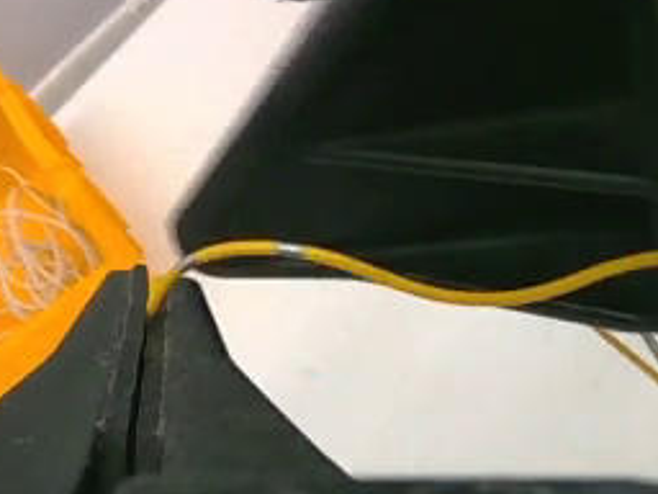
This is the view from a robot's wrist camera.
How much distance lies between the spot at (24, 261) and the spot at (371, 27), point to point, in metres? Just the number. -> 0.417
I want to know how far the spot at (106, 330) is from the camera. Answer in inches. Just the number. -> 4.5
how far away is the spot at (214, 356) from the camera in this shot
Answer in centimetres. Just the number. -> 10.7
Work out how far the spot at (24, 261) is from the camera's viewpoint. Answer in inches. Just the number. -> 20.0
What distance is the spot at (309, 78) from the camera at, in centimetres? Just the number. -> 13.4
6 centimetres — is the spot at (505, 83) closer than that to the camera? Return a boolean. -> false
